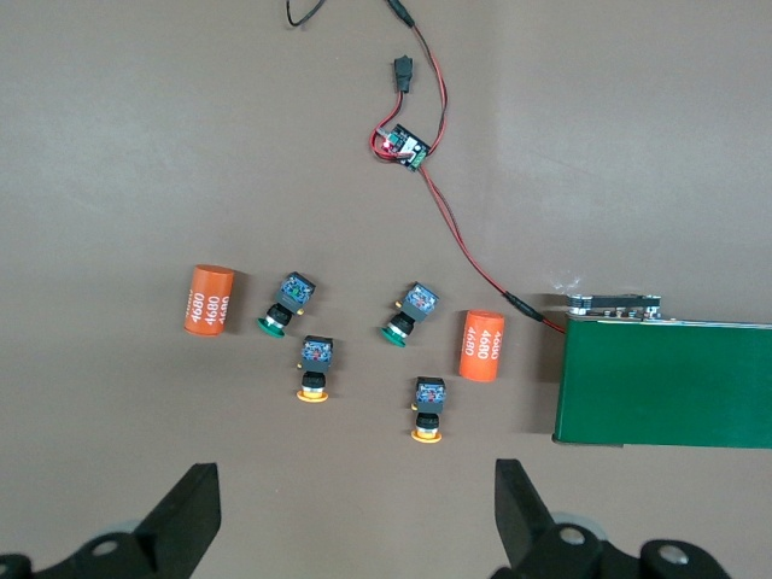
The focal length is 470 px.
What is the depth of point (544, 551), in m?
0.101
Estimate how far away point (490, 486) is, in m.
0.638
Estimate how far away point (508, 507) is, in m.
0.132
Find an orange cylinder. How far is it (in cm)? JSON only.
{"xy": [212, 280], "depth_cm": 54.9}
